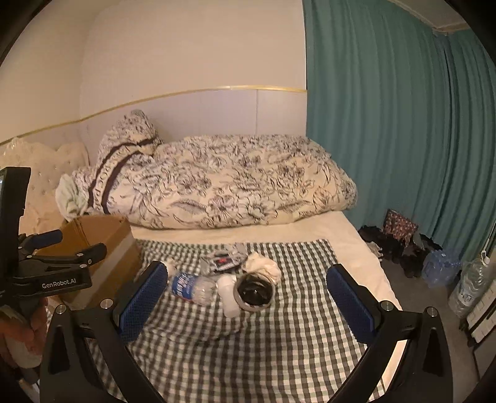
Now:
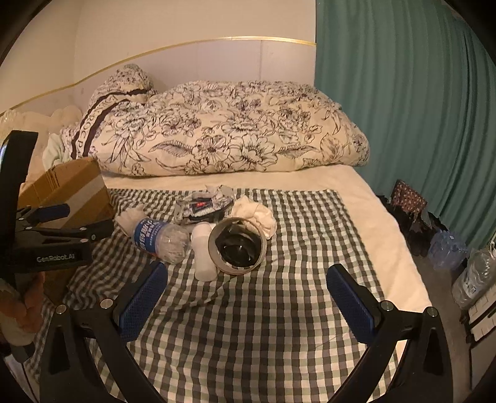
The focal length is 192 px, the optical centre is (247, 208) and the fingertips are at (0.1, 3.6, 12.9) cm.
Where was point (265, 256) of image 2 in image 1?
[274, 296]
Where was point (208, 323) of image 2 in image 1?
[238, 345]
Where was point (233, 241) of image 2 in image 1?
[250, 287]
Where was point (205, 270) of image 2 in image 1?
[232, 310]
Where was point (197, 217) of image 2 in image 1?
[221, 271]
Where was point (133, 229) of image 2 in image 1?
[169, 280]
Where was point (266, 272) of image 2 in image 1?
[275, 308]
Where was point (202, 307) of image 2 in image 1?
[233, 336]
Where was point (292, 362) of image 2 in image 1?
[299, 366]
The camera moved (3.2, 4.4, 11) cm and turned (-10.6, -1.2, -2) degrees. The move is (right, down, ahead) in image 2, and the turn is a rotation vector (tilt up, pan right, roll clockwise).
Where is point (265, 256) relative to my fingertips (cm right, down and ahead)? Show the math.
Same point in image 1: (274, 296)
Lens distortion: small
Without the rotation = (274, 296) rotated by (10.6, 1.2, 2) degrees = (274, 257)
Disparity in x = 274 - 265 = 9 px, too small to triangulate
Depth by eye ≈ 29.8 cm
Right of the camera ≈ 2.9 cm
Down from the camera ≈ 7.6 cm
From the fingertips = (right, down, depth) - fingertips = (2.9, 7.6, 29.8) - (0.1, 3.6, 12.9) = (2.8, 4.0, 16.9) cm
Between the fingers? no
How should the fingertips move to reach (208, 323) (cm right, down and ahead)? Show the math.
Same point in image 1: (238, 345)
Lens distortion: too large to triangulate
Depth by eye ≈ 20.8 cm
Right of the camera ≈ -5.0 cm
Down from the camera ≈ 14.6 cm
From the fingertips = (right, down, depth) - fingertips = (-5.0, 14.6, 20.8) - (0.1, 3.6, 12.9) = (-5.1, 11.0, 7.9) cm
Between the fingers? no
